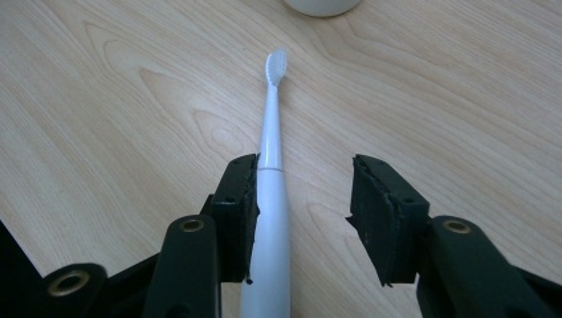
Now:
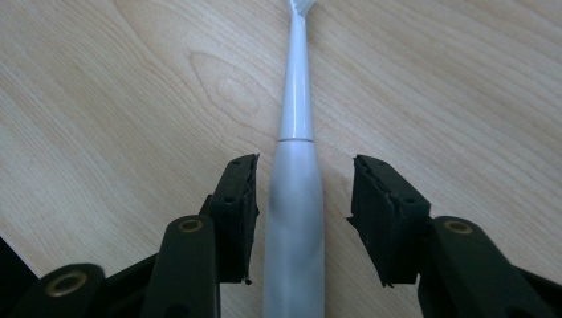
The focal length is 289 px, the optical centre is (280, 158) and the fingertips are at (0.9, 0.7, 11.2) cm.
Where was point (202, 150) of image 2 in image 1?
[198, 181]
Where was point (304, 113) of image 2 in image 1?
[275, 150]
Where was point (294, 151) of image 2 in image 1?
[268, 177]
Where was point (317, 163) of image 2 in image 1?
[286, 188]
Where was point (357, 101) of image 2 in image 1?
[317, 144]
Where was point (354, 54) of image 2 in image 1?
[314, 112]
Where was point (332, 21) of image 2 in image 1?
[298, 90]
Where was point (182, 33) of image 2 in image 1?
[189, 97]
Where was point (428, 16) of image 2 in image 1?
[366, 86]
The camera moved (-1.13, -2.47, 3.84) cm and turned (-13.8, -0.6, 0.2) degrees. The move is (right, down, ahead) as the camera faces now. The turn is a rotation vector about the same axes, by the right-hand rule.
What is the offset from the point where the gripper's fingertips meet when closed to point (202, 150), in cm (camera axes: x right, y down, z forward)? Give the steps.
Same point in image 1: (198, 181)
Lens distortion: small
Without the rotation = (198, 181) rotated by (13.8, 0.6, -0.2) degrees = (200, 111)
Disparity in y = 111 - 150 = -39 px
Pixels from centre = 111 - 158 = -47 px
Depth = (focal length * move down - pixels from centre * move ahead) / disparity = (289 * (-2.47) - (-47) * 3.84) / (-39) = (-713.83 - (-180.48)) / (-39) = -533.35 / (-39) = 13.7 cm
Right of the camera = (x - centre x) * depth / focal length = (202 - 280) * 13.7 / 289 = -3.7 cm
Down from the camera = (y - centre y) * depth / focal length = (150 - 158) * 13.7 / 289 = -0.4 cm
Offset = (right, down, depth) - fingertips = (-3.7, -0.4, 13.7) - (0.9, 0.7, 11.2) = (-4.6, -1.1, 2.5) cm
Would closing now pinch that exact spot? no
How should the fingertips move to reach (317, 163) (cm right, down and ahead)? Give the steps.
Same point in image 1: (286, 188)
Lens distortion: small
Without the rotation = (286, 188) rotated by (13.8, 0.6, -0.2) degrees = (289, 118)
Disparity in y = 118 - 163 = -45 px
Pixels from centre = 118 - 158 = -40 px
Depth = (focal length * move down - pixels from centre * move ahead) / disparity = (289 * (-2.47) - (-40) * 3.84) / (-45) = (-713.83 - (-153.6)) / (-45) = -560.23 / (-45) = 12.4 cm
Right of the camera = (x - centre x) * depth / focal length = (317 - 280) * 12.4 / 289 = 1.6 cm
Down from the camera = (y - centre y) * depth / focal length = (163 - 158) * 12.4 / 289 = 0.2 cm
Offset = (right, down, depth) - fingertips = (1.6, 0.2, 12.4) - (0.9, 0.7, 11.2) = (0.7, -0.5, 1.2) cm
Would closing now pinch that exact spot? maybe
